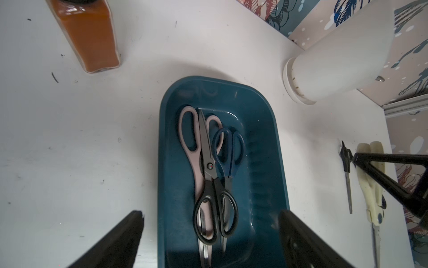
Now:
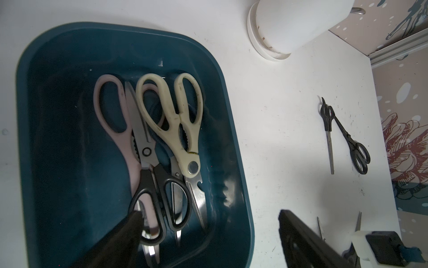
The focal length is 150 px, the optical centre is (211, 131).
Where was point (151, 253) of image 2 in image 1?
[205, 253]
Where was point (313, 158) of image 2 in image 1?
[334, 195]
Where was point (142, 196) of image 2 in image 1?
[203, 201]
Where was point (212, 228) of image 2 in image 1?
[252, 242]
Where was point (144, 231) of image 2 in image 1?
[201, 232]
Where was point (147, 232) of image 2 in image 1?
[203, 233]
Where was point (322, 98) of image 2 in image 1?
[341, 141]
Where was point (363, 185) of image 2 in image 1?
[379, 230]
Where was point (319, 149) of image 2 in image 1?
[338, 188]
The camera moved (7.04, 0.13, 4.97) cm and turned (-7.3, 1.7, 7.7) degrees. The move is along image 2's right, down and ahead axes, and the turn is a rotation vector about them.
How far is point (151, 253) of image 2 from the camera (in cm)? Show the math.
In image 1: (205, 253)
Lens distortion: small, but non-square pixels can throw off triangulation
Depth ≈ 16.2 cm
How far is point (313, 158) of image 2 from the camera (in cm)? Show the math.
In image 1: (334, 195)
Lens distortion: small
With the camera's turn undone = (334, 195) rotated by (7.3, -1.7, -7.7) degrees = (328, 157)
Parallax in x = 328 − 313 = 15 px
Pixels from centre = 328 − 211 = 117 px
Depth = (focal length × move right − pixels from centre × move ahead) / parallax = (150 × 7.04 − 117 × 4.97) / 15 = (1056 − 581.49) / 15 = 474.51 / 15 = 31.6 cm
